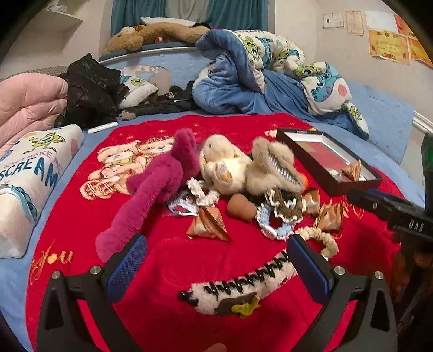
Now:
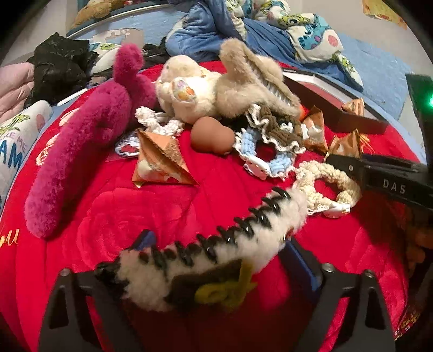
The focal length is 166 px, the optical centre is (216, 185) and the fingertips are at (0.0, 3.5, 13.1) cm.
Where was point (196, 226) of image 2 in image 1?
[230, 270]
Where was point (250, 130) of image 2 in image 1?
[266, 205]
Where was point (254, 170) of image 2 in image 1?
[267, 234]
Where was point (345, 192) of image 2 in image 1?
[326, 249]
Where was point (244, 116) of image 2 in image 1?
[263, 195]
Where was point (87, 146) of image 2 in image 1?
[153, 205]
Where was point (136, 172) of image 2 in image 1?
[192, 229]
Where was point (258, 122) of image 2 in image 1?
[272, 203]
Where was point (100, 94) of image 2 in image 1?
[163, 166]
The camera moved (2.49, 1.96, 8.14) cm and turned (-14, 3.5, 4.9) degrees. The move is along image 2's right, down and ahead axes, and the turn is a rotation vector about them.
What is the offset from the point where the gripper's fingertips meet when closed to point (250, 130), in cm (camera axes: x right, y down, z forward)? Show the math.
Same point in image 1: (266, 205)
Lens distortion: too large to triangulate
Depth by eye: about 15.0 cm
Right of the camera: about 3.2 cm
Down from the camera: about -5.3 cm
Offset = (right, down, depth) - fingertips = (3.2, -5.3, 15.0) - (0.0, 3.5, 13.1) = (3.2, -8.8, 1.9) cm
Between the fingers? no
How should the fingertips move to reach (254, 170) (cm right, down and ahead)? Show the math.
Same point in image 1: (267, 234)
Lens distortion: too large to triangulate
Depth by eye: about 13.5 cm
Right of the camera = (x - centre x) * depth / focal length = (254 - 216) * 13.5 / 166 = 3.1 cm
Down from the camera = (y - centre y) * depth / focal length = (170 - 185) * 13.5 / 166 = -1.2 cm
Offset = (right, down, depth) - fingertips = (3.1, -1.2, 13.5) - (0.0, 3.5, 13.1) = (3.1, -4.7, 0.4) cm
Between the fingers? no
